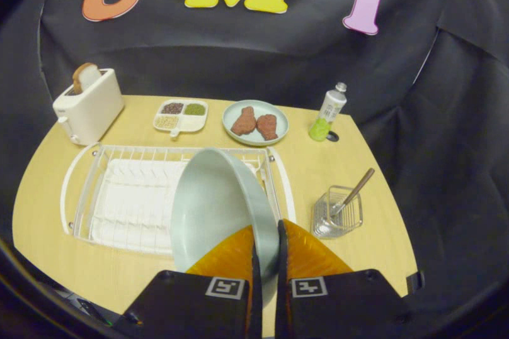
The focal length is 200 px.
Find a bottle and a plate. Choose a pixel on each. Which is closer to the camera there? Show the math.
Bottle: pixel (336, 99), depth ~ 52.3 cm
Plate: pixel (263, 108), depth ~ 68.9 cm
Comparison: 52.3 < 68.9
Closer to the camera: bottle
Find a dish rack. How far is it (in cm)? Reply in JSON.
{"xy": [123, 212], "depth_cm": 32.6}
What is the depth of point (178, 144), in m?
0.515
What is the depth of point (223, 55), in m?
0.656
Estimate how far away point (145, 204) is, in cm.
35.7
